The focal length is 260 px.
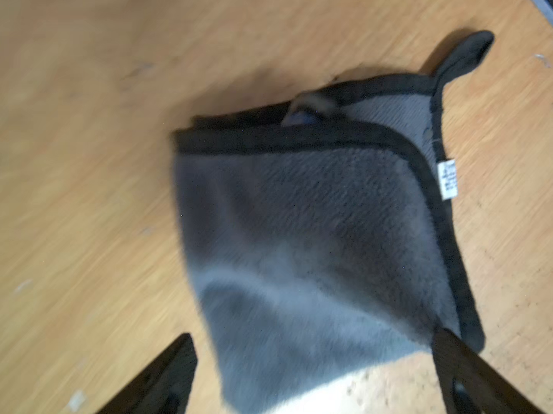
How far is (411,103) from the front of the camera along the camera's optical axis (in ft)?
0.44

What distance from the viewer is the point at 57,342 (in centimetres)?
17.5

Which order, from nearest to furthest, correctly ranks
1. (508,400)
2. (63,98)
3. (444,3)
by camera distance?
(508,400) → (444,3) → (63,98)

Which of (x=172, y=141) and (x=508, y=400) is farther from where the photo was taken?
(x=172, y=141)

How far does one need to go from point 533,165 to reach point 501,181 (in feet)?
0.07

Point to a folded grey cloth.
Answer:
(313, 217)

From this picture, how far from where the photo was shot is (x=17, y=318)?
0.17m

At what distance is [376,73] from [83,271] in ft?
0.68

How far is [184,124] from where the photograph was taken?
15.7 cm

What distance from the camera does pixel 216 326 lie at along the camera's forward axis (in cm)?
15.4

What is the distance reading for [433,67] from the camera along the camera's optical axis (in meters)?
0.14

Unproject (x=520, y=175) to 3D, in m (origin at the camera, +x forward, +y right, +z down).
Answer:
(0.145, 0.154, -0.018)

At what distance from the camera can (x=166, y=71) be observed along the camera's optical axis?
15.5 centimetres

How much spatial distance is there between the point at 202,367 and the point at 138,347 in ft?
0.13

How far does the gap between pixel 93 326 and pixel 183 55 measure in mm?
161

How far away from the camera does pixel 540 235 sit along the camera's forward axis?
0.15 metres

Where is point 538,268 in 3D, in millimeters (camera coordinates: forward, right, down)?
(150, 170, 38)
